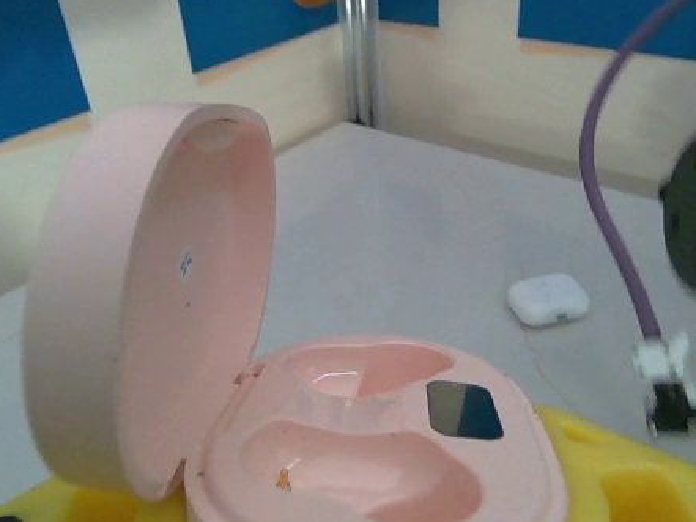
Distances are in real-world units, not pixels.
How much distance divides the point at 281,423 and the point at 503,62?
75.3 centimetres

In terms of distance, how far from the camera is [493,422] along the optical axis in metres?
0.075

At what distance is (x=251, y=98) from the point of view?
76.2 cm

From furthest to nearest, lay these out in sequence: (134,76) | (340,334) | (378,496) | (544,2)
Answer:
(544,2), (134,76), (340,334), (378,496)

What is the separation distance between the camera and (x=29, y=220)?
1.954 feet

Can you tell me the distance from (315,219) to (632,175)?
0.378 m

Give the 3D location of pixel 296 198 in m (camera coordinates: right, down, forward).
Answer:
(-0.057, -0.070, 0.692)

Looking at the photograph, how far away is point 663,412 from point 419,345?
0.212 m

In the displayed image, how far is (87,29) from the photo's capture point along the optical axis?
0.576 meters

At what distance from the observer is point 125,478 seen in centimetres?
5.8

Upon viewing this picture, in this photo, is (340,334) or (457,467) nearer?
(457,467)

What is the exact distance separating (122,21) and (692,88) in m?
0.588

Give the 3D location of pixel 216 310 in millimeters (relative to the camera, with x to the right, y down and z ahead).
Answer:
(-19, 7, 90)

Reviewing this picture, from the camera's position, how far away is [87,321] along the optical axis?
1.99 inches

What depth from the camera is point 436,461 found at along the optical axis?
6.8 cm

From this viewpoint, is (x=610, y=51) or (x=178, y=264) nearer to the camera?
(x=178, y=264)

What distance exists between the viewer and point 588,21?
25.92 inches

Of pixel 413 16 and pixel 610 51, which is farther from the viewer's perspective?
pixel 413 16

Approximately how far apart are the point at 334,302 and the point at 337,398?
0.452 m

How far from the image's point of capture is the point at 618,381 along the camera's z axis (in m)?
0.431

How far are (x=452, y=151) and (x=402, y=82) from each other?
0.161 m

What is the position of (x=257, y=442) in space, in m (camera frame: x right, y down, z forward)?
(-0.010, 0.020, 0.071)

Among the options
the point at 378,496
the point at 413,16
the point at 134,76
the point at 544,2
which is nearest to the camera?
the point at 378,496
